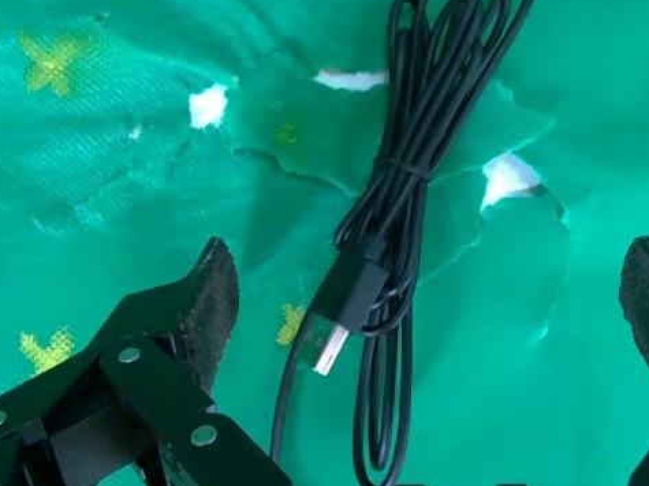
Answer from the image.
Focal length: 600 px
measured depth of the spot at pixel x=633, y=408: 19.4 centimeters.
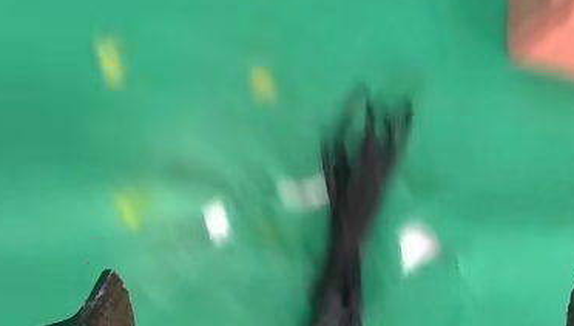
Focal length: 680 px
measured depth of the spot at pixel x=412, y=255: 30.3 centimeters.
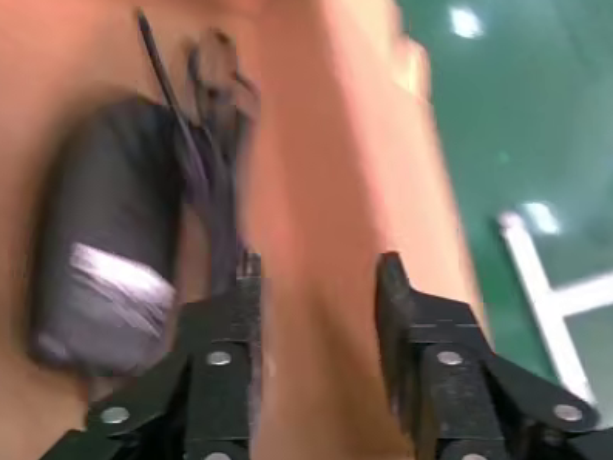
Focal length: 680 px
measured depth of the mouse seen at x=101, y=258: 23.6 centimeters.
